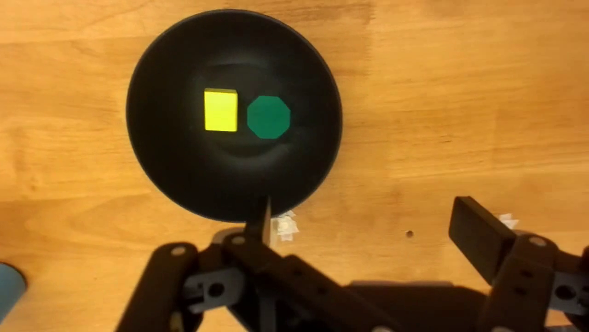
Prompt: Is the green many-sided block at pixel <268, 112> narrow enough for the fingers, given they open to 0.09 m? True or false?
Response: true

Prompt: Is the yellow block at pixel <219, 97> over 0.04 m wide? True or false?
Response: false

